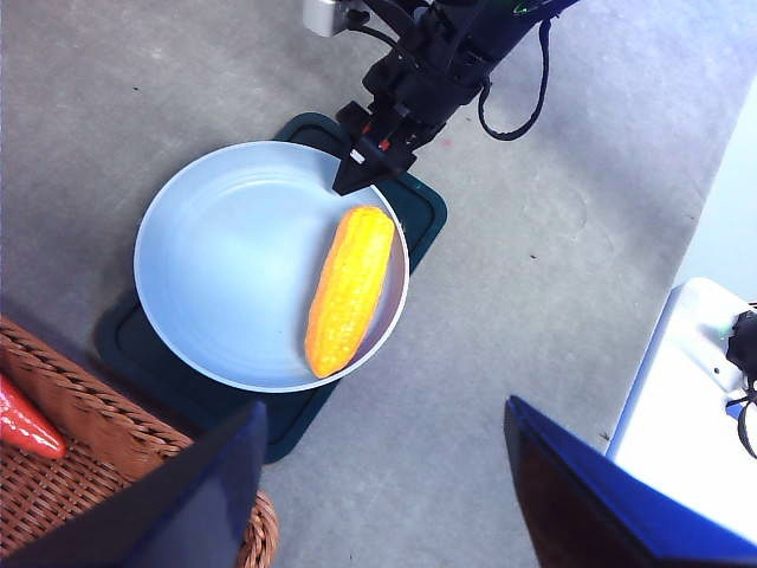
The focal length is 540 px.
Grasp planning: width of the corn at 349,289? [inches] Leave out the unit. 1.8
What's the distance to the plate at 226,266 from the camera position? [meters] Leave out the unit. 0.428
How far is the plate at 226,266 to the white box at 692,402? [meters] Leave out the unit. 0.414
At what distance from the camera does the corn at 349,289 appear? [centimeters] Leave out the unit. 39.8
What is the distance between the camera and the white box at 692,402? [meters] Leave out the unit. 0.471
